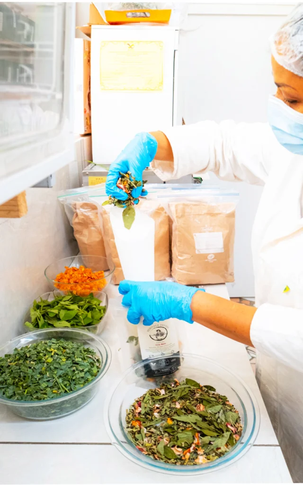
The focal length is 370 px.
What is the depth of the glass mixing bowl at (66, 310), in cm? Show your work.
Opposite edges: (27, 311), (106, 314)
Physical span ≈ 26.9 cm
Span in the image = √((106 - 27)² + (314 - 311)²) = 79 px
Depth = focal length × physical span / span in the image = 370 × 26.9 / 79 = 126.0 cm
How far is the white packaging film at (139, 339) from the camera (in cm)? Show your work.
Opposite edges: (121, 296), (121, 367)
Physical span ≈ 19.9 cm
Span in the image = 367 - 296 = 71 px
Depth = focal length × physical span / span in the image = 370 × 19.9 / 71 = 103.7 cm
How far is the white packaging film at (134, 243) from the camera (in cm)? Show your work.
Opposite edges: (136, 209), (136, 281)
Physical span ≈ 20.5 cm
Span in the image = 281 - 209 = 72 px
Depth = focal length × physical span / span in the image = 370 × 20.5 / 72 = 105.3 cm
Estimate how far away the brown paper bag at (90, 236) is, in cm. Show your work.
Opposite edges: (81, 202), (94, 270)
Physical span ≈ 30.0 cm
Span in the image = √((94 - 81)² + (270 - 202)²) = 69 px
Depth = focal length × physical span / span in the image = 370 × 30.0 / 69 = 160.9 cm
